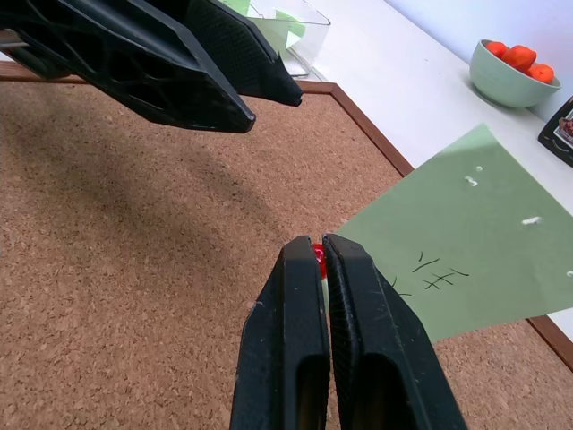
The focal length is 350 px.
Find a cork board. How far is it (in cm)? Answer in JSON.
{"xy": [146, 230], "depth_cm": 16.6}
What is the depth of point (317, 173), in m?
0.241
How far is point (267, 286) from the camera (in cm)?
7.7
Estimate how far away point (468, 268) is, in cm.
9.9
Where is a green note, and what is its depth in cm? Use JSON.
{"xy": [446, 236], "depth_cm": 9.8}
